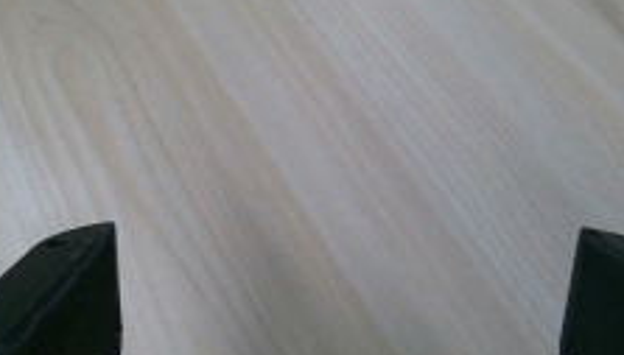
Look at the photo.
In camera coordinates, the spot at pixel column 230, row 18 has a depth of 7.1 inches.
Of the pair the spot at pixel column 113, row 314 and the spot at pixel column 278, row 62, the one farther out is the spot at pixel column 278, row 62.
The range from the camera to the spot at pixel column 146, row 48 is 7.1 inches.
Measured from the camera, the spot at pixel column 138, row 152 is 6.6 inches away.
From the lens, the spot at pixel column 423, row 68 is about 6.7 inches away.
